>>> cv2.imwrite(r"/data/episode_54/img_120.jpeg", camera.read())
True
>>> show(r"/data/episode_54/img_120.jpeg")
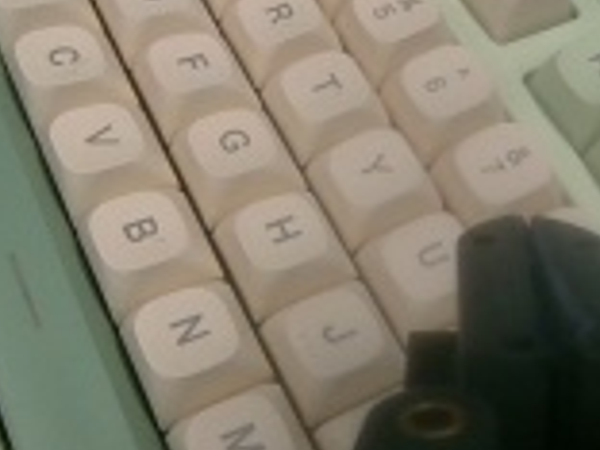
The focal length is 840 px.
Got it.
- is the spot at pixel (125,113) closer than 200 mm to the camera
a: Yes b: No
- a
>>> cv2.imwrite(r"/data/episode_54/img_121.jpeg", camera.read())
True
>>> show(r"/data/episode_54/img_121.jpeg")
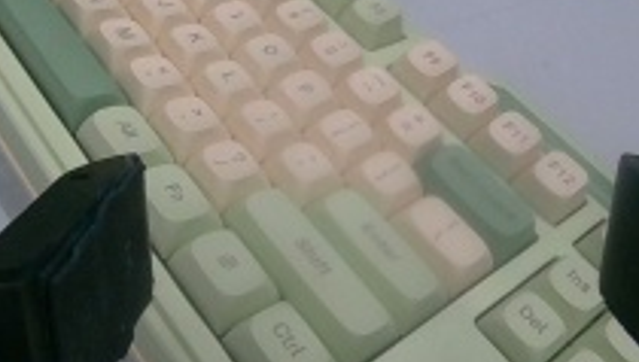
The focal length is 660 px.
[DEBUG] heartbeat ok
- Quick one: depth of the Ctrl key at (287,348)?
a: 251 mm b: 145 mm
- b
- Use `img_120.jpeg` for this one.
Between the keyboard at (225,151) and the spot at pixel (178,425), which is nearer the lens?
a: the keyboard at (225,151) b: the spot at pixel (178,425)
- b
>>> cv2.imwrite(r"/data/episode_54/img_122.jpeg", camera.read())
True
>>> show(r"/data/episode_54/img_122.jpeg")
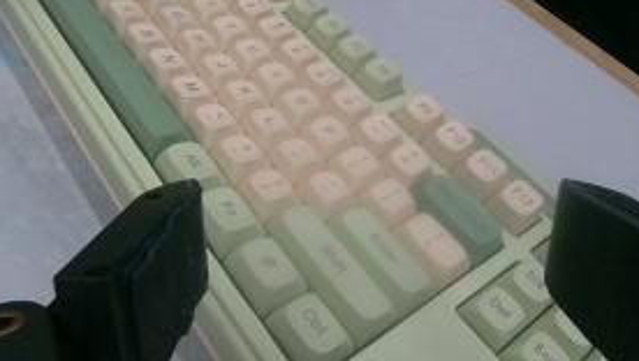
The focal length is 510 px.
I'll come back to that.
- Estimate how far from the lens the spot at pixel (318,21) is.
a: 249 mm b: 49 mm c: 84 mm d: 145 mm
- a
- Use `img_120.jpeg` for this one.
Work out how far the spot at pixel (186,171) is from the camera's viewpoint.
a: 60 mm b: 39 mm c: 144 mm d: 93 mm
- c
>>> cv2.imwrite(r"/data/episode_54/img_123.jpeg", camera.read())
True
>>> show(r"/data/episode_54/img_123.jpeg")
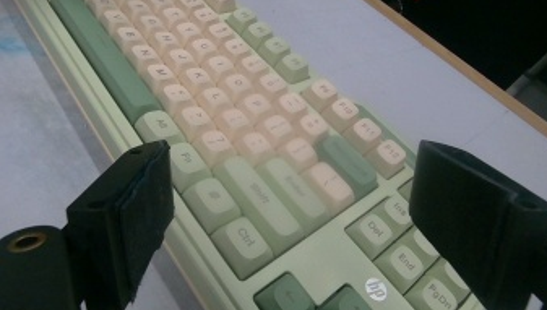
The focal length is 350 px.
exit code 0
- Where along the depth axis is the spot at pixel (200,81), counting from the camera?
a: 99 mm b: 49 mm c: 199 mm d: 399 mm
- c
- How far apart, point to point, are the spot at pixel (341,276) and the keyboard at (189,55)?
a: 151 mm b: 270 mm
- a
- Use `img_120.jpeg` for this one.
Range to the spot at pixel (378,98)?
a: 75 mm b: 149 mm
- b
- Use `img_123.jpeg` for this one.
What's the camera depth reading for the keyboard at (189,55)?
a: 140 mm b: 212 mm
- b
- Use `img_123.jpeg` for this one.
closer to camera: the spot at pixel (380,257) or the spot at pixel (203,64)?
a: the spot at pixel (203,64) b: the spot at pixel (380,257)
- b
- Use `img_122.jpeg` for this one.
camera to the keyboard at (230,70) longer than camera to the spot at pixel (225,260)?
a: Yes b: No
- a
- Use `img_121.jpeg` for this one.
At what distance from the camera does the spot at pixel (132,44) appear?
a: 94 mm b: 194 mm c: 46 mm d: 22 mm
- b
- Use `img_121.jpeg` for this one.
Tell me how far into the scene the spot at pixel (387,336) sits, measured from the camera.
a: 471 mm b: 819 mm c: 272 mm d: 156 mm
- d
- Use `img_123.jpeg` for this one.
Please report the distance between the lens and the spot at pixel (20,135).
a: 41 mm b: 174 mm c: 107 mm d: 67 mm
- b
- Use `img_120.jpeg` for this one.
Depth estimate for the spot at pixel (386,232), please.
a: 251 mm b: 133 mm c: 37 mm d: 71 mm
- b
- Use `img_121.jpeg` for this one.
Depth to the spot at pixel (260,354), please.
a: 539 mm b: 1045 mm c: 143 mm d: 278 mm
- c
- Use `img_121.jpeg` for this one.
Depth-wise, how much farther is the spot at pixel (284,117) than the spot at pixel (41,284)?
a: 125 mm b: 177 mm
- a
